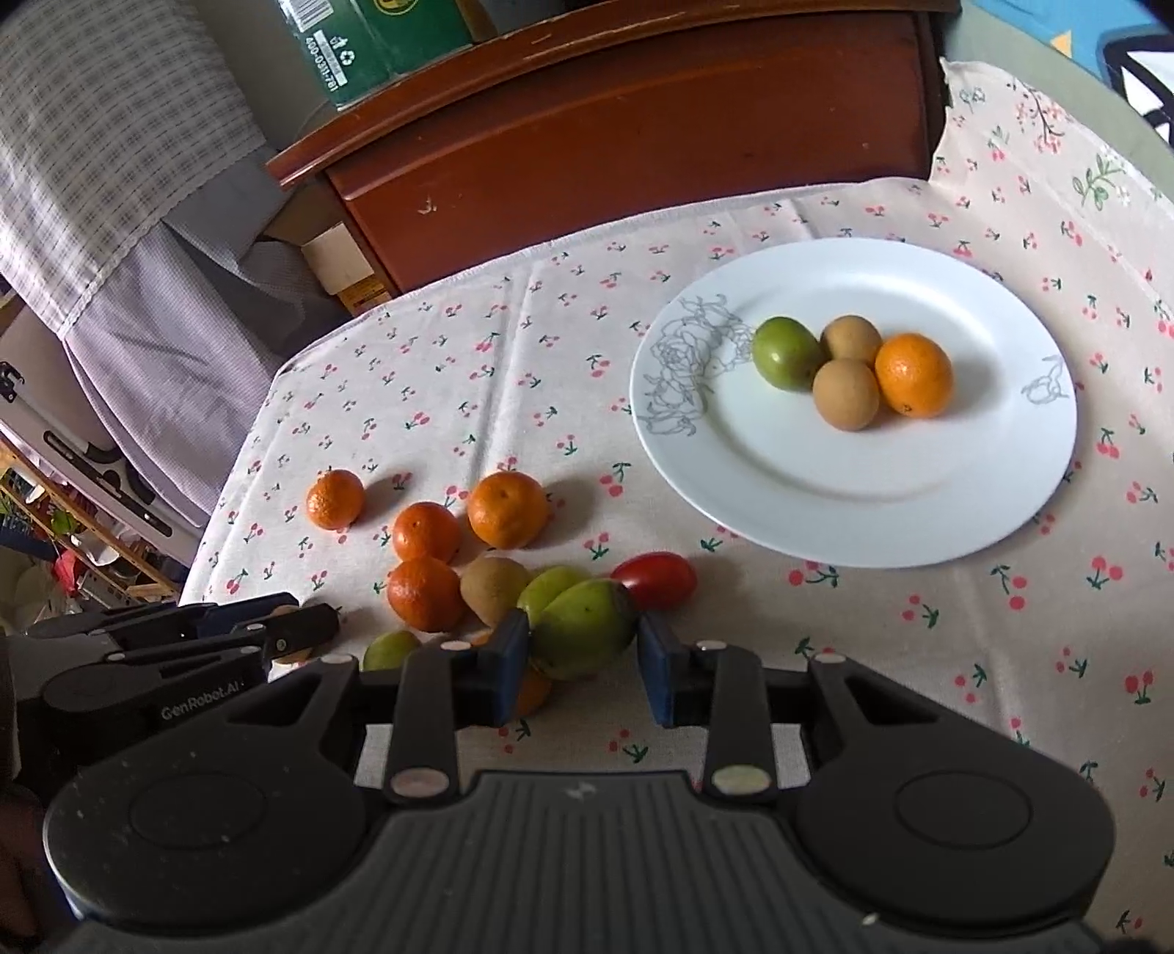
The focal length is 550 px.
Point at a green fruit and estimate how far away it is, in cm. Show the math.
Pixel: (584, 628)
Edges: (536, 663), (630, 596)
Span in the image = √((630 − 536)² + (663 − 596)²) = 115 px
Physical span ≈ 3.1 cm
Distance from the camera = focal length × physical span ÷ span in the image = 550 × 3.1 ÷ 115 = 14.8 cm
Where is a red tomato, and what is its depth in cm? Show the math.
Pixel: (655, 580)
Edges: (638, 555), (681, 605)
Span in the image = √((681 − 638)² + (605 − 555)²) = 66 px
Physical span ≈ 2.2 cm
Distance from the camera = focal length × physical span ÷ span in the image = 550 × 2.2 ÷ 66 = 18.3 cm
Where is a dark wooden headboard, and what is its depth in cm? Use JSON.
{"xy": [661, 140], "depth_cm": 30.4}
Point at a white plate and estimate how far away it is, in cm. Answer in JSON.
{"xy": [954, 514], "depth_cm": 15.6}
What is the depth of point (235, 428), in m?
0.568
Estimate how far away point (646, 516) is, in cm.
21.6
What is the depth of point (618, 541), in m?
0.214
